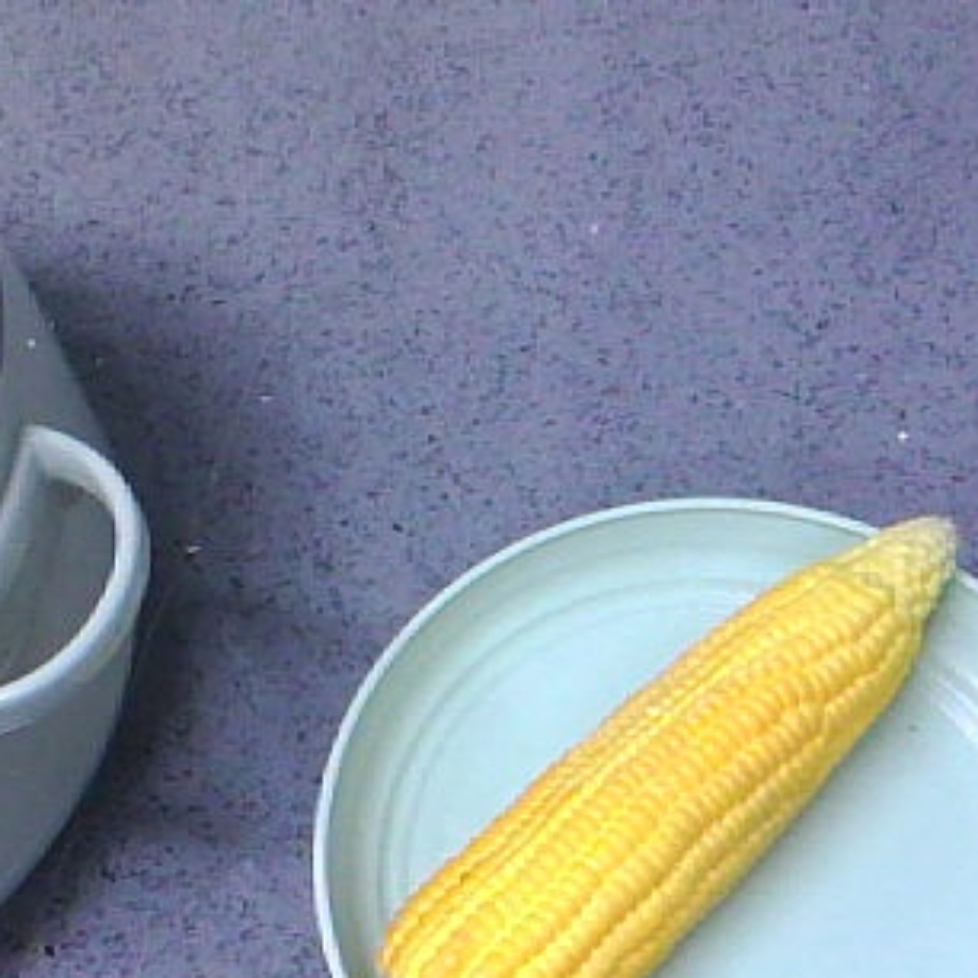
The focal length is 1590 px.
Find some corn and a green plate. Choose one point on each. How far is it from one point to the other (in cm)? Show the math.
Corn: pixel (538, 928), depth ≈ 35.1 cm
Green plate: pixel (973, 864), depth ≈ 38.8 cm
Offset in the image plane ≈ 10.9 cm
Depth offset = 38.8 - 35.1 = 3.7 cm
Total distance = √(offset in the image plane² + depth offset²) = √(10.9² + 3.7²) = 11.5 cm
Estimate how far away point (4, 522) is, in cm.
32.3
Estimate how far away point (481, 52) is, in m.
0.546
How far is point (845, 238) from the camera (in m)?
0.497
